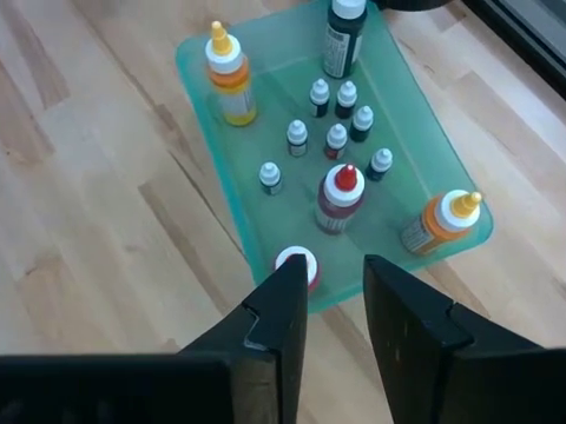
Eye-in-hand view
> Figure out whether pixel (565, 127) or pixel (278, 279) is nearer the camera.
Pixel (278, 279)
> Figure out whether pixel (522, 231) or pixel (27, 81) is nearer the camera.
Pixel (522, 231)
> What distance is the translucent green tray @ (284, 217) from the camera at? Use meters.
Approximately 0.358 m
> Estimate the camera's range to pixel (552, 152). Use meters.
Approximately 0.363 m
> the depth at pixel (425, 159)? Use meters.
Approximately 0.366 m
> How far away from the viewer does pixel (97, 207) sit? Use meters.
Approximately 0.368 m
> Measure the straight-line distance from the translucent green tray @ (284, 217) to pixel (278, 279). Use meters.
Approximately 0.269 m
